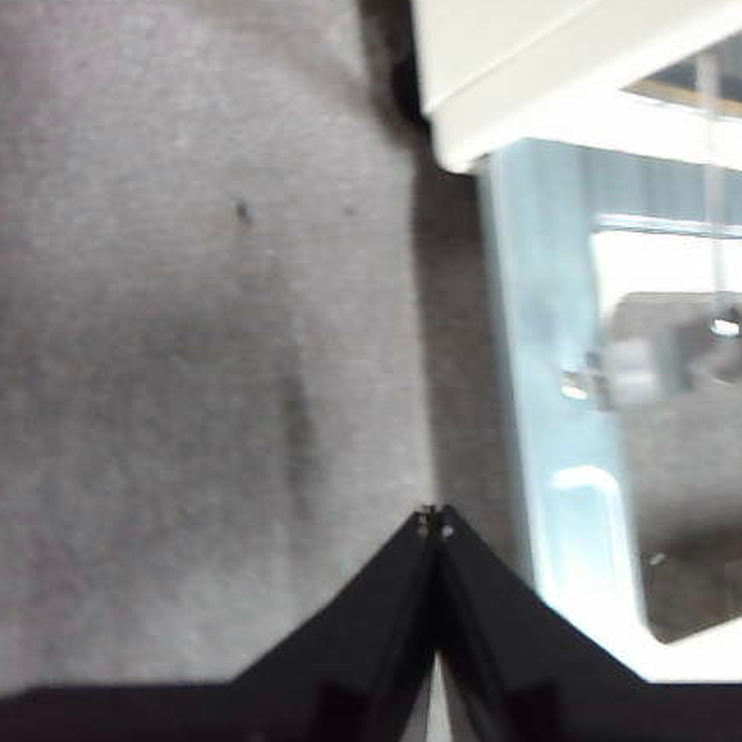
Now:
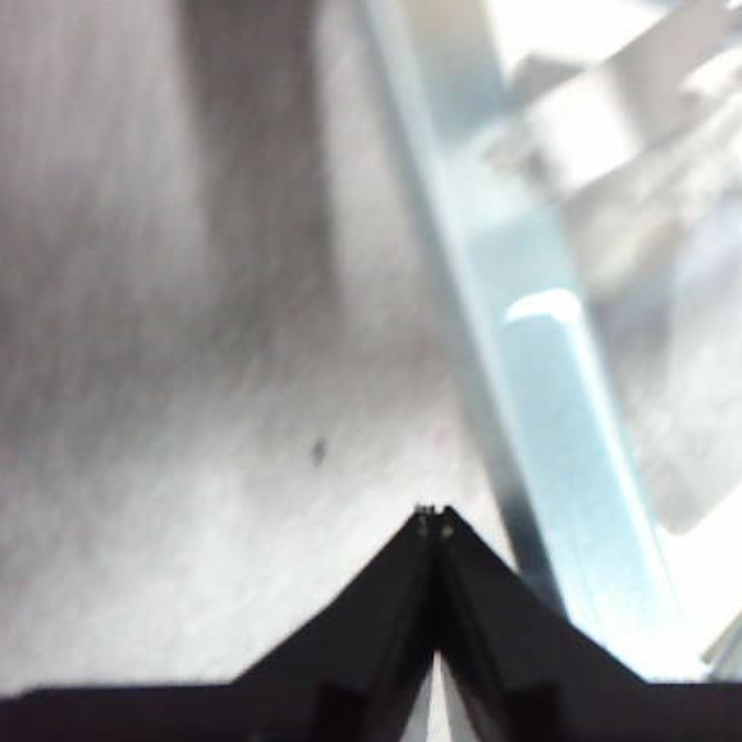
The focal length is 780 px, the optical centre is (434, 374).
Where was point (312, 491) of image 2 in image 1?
hidden
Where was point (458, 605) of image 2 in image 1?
on the gripper
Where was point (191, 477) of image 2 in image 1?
hidden
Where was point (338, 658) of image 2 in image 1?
on the gripper
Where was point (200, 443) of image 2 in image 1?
hidden
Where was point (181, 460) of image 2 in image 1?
hidden
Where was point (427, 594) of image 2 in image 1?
on the gripper
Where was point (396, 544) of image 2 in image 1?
on the gripper
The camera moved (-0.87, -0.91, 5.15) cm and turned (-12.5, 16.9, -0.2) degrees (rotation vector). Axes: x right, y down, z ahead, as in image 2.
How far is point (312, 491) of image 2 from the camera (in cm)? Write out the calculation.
In image 1: hidden, so can't triangulate
Depth by eye ≈ 17.8 cm
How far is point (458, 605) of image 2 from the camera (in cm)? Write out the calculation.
In image 1: it moves with the camera, so can't triangulate
Depth by eye ≈ 9.8 cm
